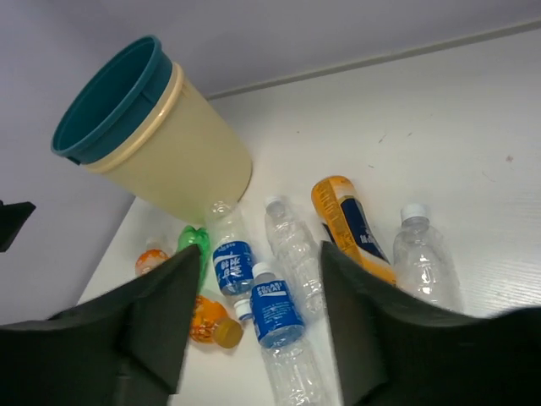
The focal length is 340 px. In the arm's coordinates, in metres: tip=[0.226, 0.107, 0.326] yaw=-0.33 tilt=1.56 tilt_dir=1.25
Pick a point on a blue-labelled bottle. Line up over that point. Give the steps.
Blue-labelled bottle: at (275, 313)
Going straight down, the gripper lands at: (420, 376)
Error right in the image ≈ -0.144 m
Error up in the image ≈ 0.080 m
Image right, in the arm's axes = (cos(yaw), sin(yaw)) = (cos(-0.33), sin(-0.33)) = (0.946, -0.324)
Image up, in the arm's axes = (-sin(yaw), cos(yaw)) = (0.324, 0.946)
Move = error right · image right + error up · image up = -0.144 · (0.946, -0.324) + 0.080 · (0.324, 0.946) = (-0.110, 0.122) m
Goal = tip + move = (0.226, 0.107) + (-0.110, 0.122) = (0.116, 0.229) m
Length of the move = √((-0.110)² + 0.122²) = 0.164 m
Lined up before moving (within 0.02 m)? 0.164 ≥ 0.02, so no
